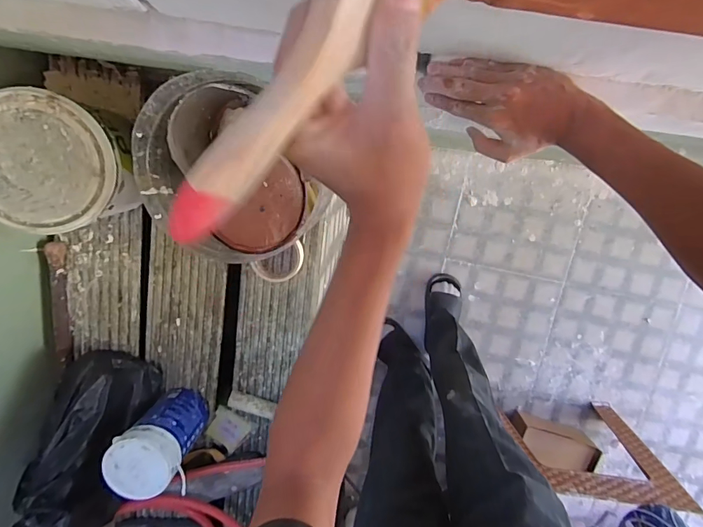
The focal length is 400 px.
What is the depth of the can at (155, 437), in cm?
70.9
